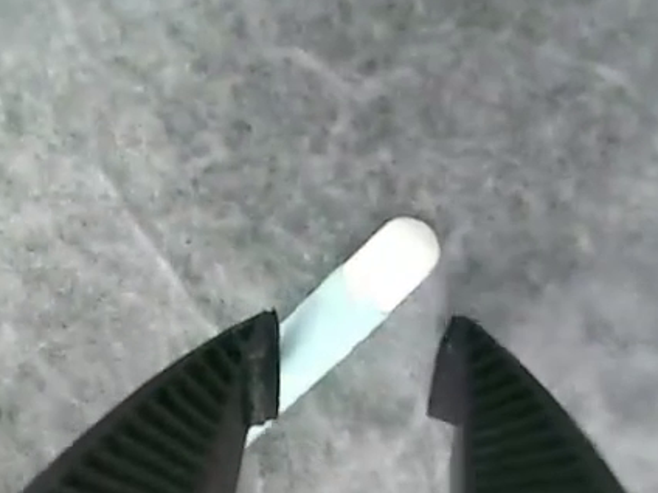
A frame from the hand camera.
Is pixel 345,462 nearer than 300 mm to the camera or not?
Yes
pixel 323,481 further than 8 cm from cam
Yes
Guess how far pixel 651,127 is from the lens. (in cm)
10.3
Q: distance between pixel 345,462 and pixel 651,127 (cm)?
7.9
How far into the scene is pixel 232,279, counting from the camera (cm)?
12.3
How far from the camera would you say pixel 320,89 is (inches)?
4.3
